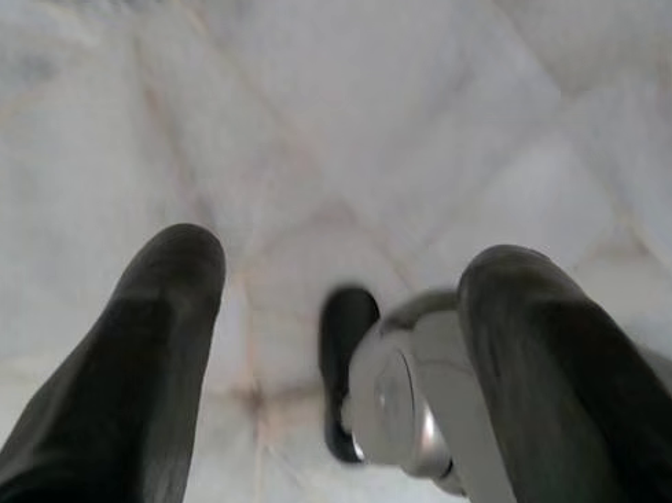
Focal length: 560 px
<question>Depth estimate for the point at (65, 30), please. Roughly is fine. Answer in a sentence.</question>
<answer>The camera is 24in from the point at (65, 30).</answer>
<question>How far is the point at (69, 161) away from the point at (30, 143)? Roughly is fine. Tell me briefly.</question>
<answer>2in</answer>
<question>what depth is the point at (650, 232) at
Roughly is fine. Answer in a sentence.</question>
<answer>The depth is 27in.</answer>
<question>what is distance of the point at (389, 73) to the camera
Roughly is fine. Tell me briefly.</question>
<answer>Close to 26in.</answer>
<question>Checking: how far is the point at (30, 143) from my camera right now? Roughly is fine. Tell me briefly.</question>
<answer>24in, roughly.</answer>
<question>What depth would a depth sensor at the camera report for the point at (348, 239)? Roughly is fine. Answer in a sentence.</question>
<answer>It's 25in away.</answer>
